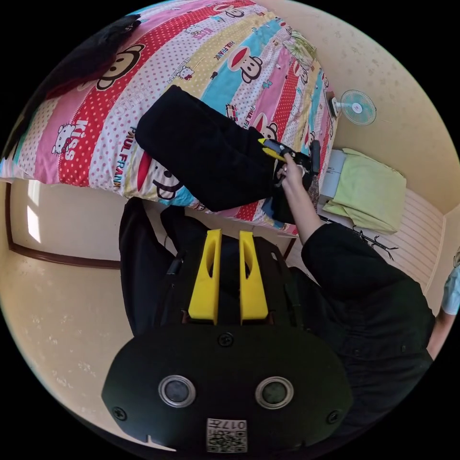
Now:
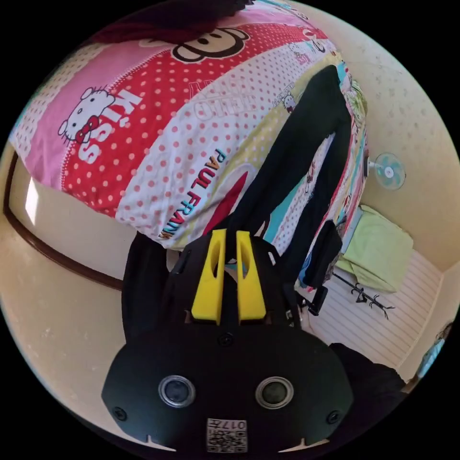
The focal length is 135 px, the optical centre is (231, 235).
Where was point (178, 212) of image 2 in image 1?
[117, 168]
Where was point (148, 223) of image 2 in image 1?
[105, 179]
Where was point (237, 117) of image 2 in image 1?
[140, 103]
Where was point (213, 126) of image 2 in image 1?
[126, 115]
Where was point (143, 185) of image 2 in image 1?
[97, 159]
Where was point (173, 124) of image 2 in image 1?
[105, 125]
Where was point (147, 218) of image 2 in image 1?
[103, 177]
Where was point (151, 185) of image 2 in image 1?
[100, 158]
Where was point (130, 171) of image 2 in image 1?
[90, 155]
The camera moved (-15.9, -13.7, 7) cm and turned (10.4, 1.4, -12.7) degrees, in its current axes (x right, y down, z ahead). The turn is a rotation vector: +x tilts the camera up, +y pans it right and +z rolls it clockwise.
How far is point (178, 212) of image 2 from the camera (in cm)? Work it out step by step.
Same point in image 1: (117, 168)
Lens distortion: too large to triangulate
Depth ≈ 17.3 cm
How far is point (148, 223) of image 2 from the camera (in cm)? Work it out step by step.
Same point in image 1: (105, 179)
Lens distortion: too large to triangulate
Depth ≈ 16.4 cm
